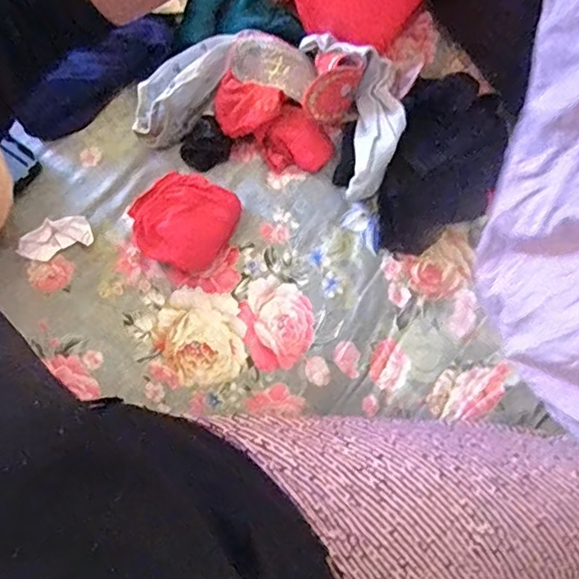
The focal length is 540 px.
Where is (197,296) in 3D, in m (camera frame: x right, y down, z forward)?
(-0.096, 0.008, 0.556)

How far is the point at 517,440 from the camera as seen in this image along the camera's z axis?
482 mm

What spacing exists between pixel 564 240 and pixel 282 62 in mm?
351

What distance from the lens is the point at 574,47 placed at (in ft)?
1.07

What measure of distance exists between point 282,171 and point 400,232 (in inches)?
5.56

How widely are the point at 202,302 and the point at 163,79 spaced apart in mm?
238

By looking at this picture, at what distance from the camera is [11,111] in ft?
0.79

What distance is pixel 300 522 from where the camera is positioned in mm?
388

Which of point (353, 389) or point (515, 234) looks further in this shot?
point (353, 389)

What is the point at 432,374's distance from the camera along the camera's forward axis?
0.54 metres

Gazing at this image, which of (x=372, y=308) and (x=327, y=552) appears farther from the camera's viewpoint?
(x=372, y=308)

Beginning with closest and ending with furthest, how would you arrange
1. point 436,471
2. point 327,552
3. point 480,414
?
1. point 327,552
2. point 436,471
3. point 480,414

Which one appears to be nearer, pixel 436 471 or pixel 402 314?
pixel 436 471

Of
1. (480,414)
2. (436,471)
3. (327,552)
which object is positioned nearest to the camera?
(327,552)

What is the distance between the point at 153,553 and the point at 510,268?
337 millimetres

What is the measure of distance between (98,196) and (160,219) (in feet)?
0.35

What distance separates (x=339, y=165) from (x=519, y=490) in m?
0.36

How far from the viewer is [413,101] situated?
574 millimetres

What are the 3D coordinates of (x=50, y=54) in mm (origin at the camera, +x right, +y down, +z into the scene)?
(-110, -108, 251)

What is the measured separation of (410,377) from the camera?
547mm

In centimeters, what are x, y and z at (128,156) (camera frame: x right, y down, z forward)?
(-18.2, -14.8, 61.0)

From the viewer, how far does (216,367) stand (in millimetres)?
545

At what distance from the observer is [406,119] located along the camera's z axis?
0.56 metres
